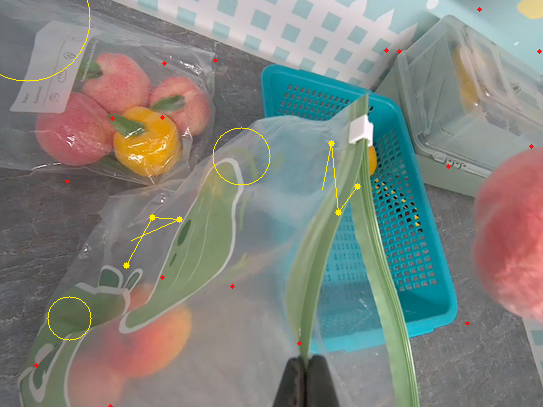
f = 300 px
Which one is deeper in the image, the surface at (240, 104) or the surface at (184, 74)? surface at (240, 104)
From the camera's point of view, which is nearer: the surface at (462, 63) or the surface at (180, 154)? surface at (180, 154)
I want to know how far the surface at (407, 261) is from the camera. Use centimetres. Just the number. 45.7
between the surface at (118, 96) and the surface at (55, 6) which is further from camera surface at (55, 6)
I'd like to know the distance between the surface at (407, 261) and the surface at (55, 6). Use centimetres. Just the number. 61.5
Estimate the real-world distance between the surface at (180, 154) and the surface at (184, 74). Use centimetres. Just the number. 11.7
